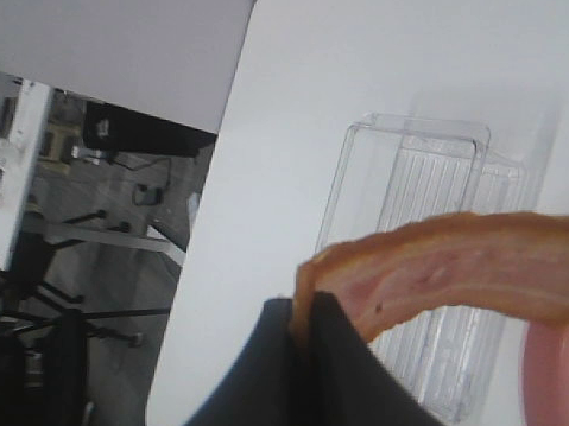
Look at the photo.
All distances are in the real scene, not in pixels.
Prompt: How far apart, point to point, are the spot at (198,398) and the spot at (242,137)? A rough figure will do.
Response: 31 centimetres

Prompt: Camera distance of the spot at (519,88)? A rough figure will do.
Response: 39 centimetres

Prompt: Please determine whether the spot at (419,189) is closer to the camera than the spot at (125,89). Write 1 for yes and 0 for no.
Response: 1

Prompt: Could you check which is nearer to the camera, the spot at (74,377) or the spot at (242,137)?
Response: the spot at (242,137)

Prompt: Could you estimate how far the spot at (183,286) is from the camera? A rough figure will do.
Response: 79 centimetres

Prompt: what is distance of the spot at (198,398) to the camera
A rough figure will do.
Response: 69 centimetres

